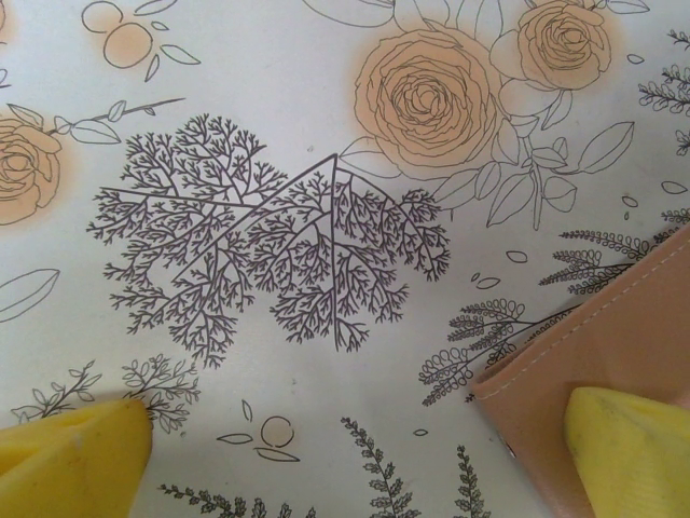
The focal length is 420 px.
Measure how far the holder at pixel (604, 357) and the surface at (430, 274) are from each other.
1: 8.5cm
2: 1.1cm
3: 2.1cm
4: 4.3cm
4: 4.3cm
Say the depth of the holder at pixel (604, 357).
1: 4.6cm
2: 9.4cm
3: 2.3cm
2: 9.4cm
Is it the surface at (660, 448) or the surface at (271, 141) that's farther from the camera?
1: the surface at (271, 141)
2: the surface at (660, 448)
1: the surface at (271, 141)
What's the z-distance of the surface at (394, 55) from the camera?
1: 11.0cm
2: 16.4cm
1: 11.0cm
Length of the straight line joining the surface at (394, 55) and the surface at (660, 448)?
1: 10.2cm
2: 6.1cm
1: 10.2cm
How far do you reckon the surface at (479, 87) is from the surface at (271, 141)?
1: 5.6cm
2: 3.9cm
1: 5.6cm
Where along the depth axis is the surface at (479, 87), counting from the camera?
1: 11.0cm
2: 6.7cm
1: 11.0cm
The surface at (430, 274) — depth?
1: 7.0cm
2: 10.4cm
2: 10.4cm
